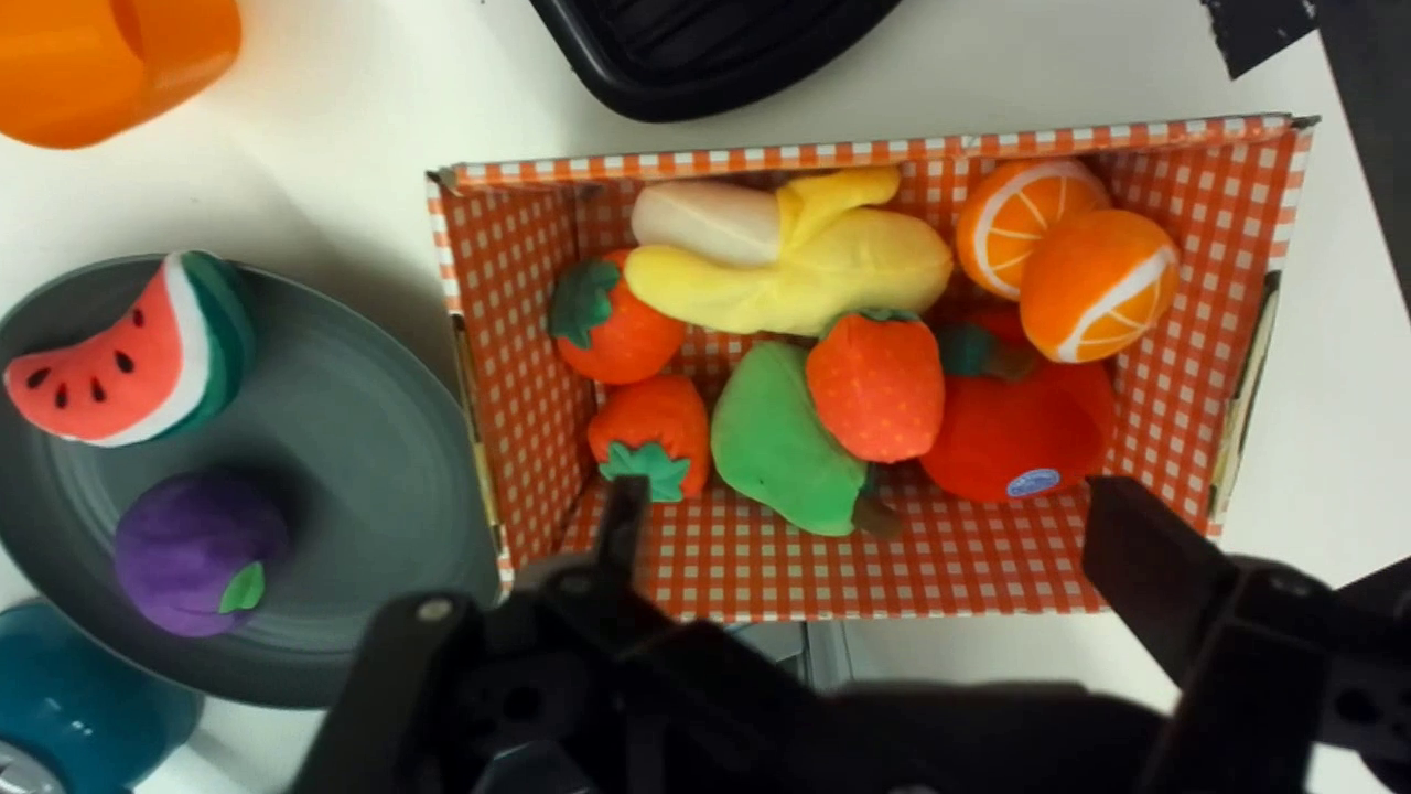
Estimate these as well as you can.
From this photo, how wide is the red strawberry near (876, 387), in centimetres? About 5.0 cm.
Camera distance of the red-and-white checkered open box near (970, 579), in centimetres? About 31.8 cm.
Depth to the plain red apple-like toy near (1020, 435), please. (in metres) About 0.296 m.
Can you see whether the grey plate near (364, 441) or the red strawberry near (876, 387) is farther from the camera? The grey plate.
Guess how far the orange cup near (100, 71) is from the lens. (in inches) About 12.2 in.
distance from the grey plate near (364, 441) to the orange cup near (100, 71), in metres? About 0.182 m.
